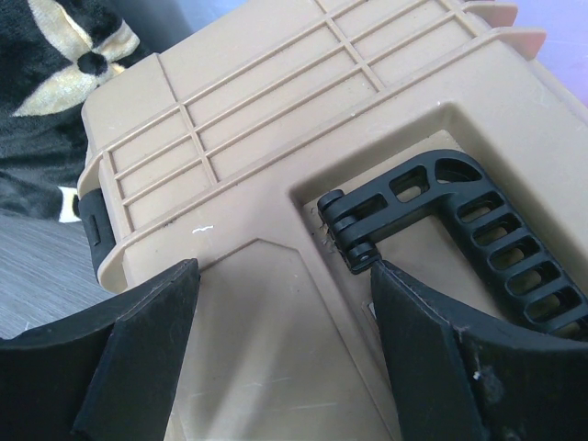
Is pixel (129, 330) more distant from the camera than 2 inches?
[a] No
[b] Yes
[b]

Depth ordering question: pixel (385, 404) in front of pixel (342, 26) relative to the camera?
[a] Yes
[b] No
[a]

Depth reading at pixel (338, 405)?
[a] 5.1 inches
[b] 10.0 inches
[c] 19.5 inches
[a]

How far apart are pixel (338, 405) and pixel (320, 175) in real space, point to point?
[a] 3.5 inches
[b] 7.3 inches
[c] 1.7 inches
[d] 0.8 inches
[a]

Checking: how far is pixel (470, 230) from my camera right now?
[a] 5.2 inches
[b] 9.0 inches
[a]

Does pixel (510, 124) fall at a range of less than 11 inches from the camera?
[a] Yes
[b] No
[a]

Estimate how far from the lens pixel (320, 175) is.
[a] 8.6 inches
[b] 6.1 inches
[b]

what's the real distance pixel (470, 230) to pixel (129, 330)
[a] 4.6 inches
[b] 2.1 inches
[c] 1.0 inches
[a]

